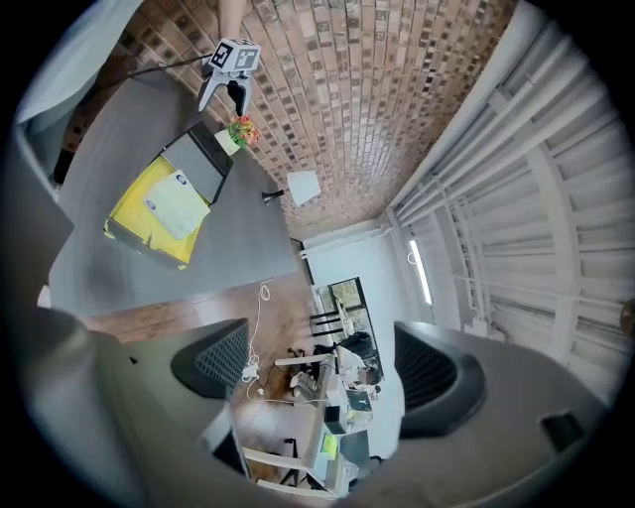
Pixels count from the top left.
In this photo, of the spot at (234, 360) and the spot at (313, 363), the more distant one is the spot at (313, 363).
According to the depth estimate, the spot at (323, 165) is 3.9 feet from the camera.
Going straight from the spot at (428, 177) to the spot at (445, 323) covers 9.7 feet.
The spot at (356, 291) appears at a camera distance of 13.3 feet.
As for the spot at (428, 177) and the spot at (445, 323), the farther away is the spot at (445, 323).
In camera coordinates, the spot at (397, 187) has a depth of 6.8 feet.
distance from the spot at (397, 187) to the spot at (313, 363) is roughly 9.5 feet
